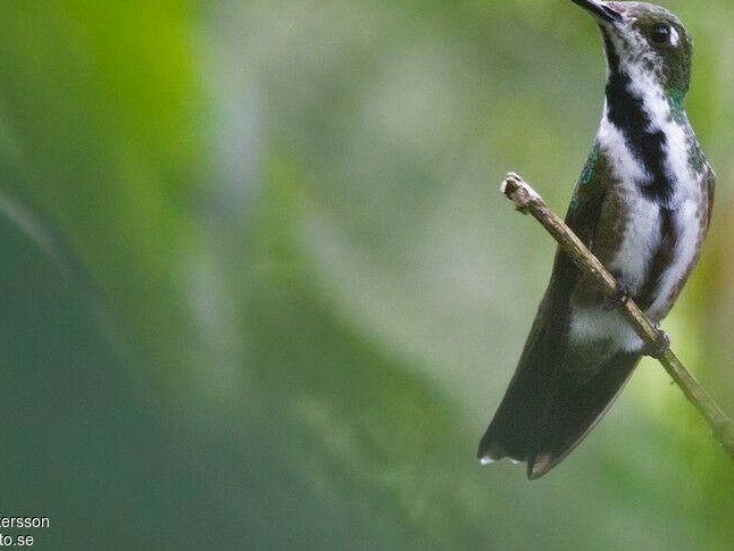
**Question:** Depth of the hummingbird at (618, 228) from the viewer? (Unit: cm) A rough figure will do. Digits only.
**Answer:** 32

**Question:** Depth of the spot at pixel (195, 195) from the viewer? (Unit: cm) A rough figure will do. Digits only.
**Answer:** 31

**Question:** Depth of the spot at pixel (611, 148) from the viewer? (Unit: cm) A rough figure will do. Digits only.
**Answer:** 32

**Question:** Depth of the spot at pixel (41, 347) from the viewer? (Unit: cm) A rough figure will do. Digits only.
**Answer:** 26

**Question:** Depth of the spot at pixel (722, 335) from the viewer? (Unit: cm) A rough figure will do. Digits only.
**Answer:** 32

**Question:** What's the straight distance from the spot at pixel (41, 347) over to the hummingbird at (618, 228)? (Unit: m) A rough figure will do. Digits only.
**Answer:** 0.11

